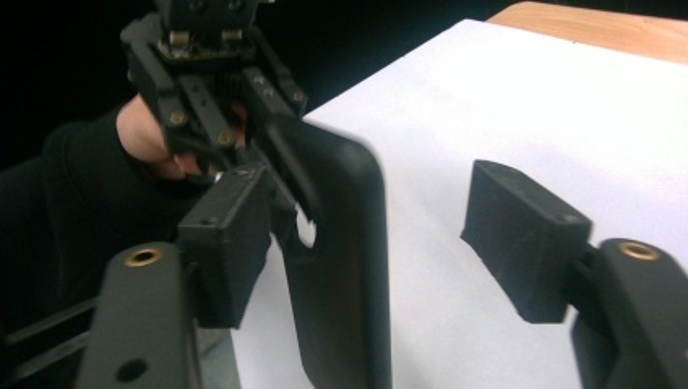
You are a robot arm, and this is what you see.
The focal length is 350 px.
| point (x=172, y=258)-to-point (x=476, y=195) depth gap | 1.0 inches |
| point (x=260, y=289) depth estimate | 13.7 inches |
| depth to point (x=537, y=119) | 14.2 inches |
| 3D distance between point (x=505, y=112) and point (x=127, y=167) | 14.4 inches |
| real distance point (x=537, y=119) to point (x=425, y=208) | 6.0 inches |
